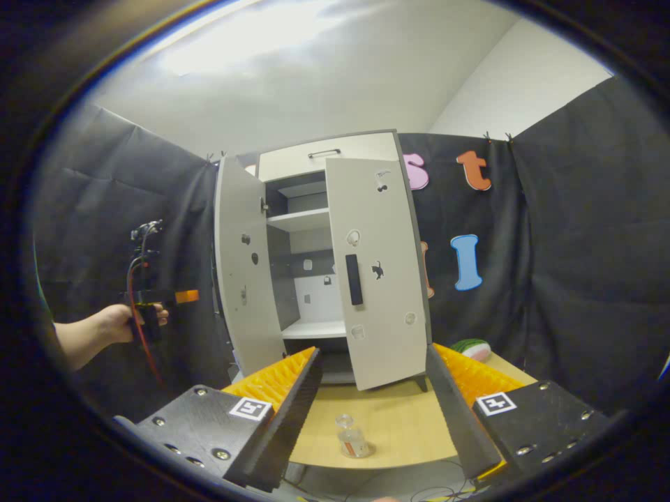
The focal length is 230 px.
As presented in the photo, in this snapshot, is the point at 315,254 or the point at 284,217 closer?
the point at 284,217

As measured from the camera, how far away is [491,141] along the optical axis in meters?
0.997

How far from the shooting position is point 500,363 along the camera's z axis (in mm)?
692

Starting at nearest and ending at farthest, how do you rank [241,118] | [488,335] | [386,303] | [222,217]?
1. [222,217]
2. [386,303]
3. [488,335]
4. [241,118]

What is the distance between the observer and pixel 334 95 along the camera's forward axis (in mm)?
1736

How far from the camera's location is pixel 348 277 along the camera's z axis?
0.600 meters

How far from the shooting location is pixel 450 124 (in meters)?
1.764

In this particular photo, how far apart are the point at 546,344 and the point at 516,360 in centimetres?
27.6

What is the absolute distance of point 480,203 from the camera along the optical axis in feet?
3.240

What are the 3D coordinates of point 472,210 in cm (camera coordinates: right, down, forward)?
(70.8, -24.7, 99.4)

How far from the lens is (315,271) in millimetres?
971

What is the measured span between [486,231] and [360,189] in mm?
808

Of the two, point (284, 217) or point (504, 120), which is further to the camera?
point (504, 120)

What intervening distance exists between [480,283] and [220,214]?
3.881ft

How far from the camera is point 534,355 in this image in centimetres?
80.8

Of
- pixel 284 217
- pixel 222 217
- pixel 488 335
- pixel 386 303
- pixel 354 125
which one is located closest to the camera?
pixel 222 217

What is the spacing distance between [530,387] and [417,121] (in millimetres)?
2993

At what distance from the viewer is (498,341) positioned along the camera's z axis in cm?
94.7

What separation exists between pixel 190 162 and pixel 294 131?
1.859 metres

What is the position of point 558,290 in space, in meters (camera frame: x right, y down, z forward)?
(1.142, 0.230, 0.704)

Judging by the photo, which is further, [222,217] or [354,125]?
[354,125]

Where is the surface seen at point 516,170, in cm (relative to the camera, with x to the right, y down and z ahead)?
(107.8, -58.4, 95.2)

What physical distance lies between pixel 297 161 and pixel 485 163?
1050 mm
